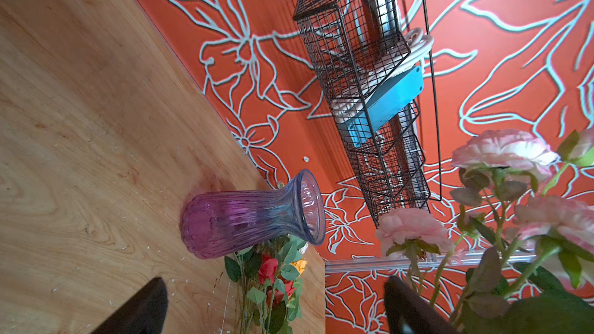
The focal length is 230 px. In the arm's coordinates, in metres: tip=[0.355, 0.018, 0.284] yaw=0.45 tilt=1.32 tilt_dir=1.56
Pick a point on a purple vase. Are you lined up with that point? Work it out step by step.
Purple vase: at (228, 220)
Going straight down, the gripper lands at: (5, 310)
Offset right in the image ~ 0.165 m
Offset up in the image ~ 0.106 m
Image right, in the arm's axes = (cos(yaw), sin(yaw)) = (cos(0.45), sin(0.45)) = (0.900, 0.435)
Image up, in the arm's axes = (-sin(yaw), cos(yaw)) = (-0.435, 0.900)
Move = offset right * image right + offset up * image up = 0.165 * (0.900, 0.435) + 0.106 * (-0.435, 0.900) = (0.102, 0.167) m
New position = tip + move = (0.355, 0.018) + (0.102, 0.167) = (0.457, 0.185) m
Distance to move = sqrt(0.102**2 + 0.167**2) = 0.196 m
Lined up (within 0.02 m)? 0.196 >= 0.02, so no
